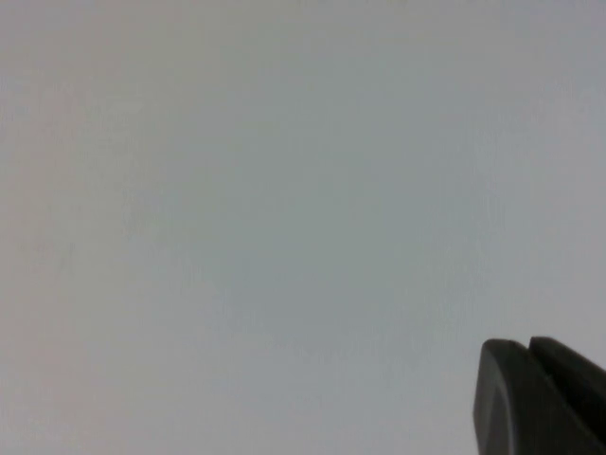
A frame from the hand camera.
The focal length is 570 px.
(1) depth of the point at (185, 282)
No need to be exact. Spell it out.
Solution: Three hundred thirty-seven millimetres
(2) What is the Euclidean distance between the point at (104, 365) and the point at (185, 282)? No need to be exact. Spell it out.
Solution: Sixty-six millimetres
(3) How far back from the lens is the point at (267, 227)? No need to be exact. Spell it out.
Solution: Three hundred thirty-seven millimetres
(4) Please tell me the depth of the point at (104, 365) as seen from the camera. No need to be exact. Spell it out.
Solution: Three hundred thirty-five millimetres
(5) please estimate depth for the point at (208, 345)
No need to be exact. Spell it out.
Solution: Three hundred thirty-six millimetres
